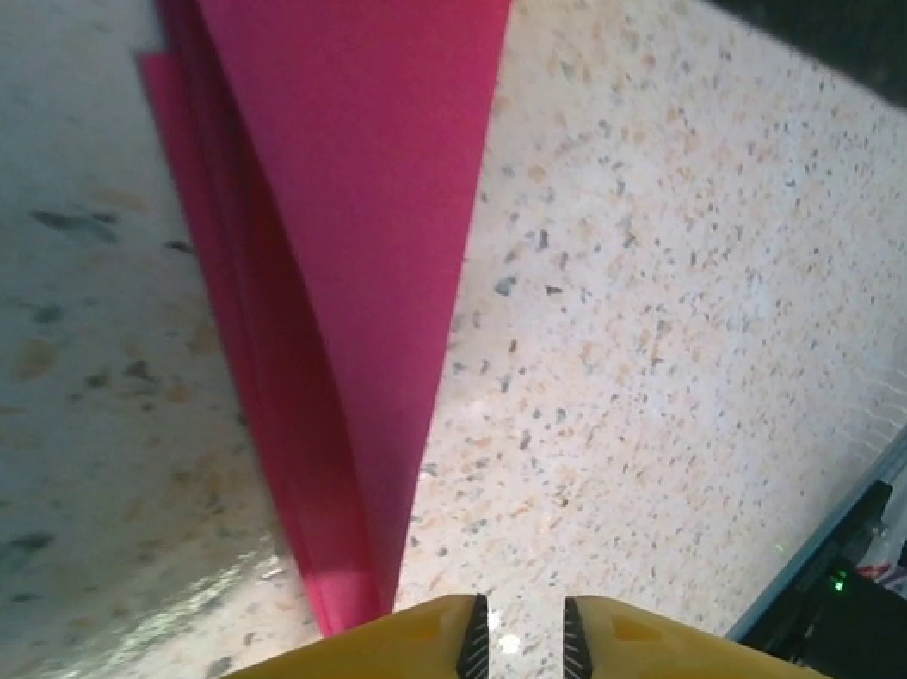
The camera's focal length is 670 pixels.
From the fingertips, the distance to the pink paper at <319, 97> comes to 7 cm.
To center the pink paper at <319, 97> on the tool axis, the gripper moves 2 cm to the left and 7 cm up.
